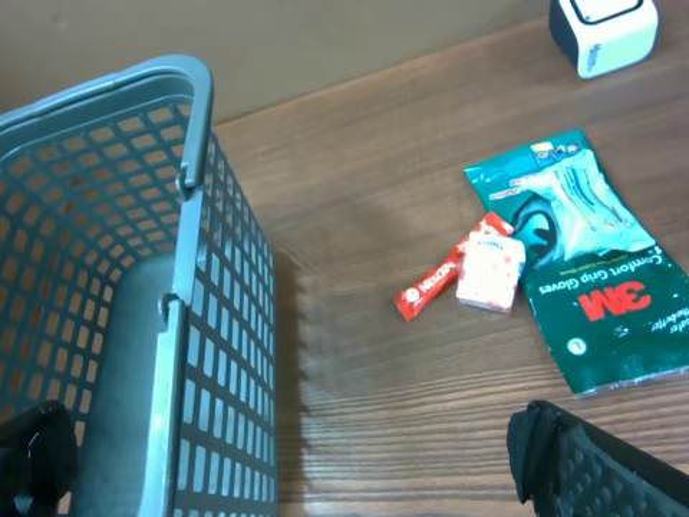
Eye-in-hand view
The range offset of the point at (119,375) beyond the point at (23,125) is 0.12 m.
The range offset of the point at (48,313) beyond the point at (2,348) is 0.07 m.
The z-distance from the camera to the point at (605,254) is 0.49 m.
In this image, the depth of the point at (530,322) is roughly 0.49 m.
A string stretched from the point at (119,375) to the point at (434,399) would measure 0.38 m.
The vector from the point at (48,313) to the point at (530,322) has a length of 0.53 m.
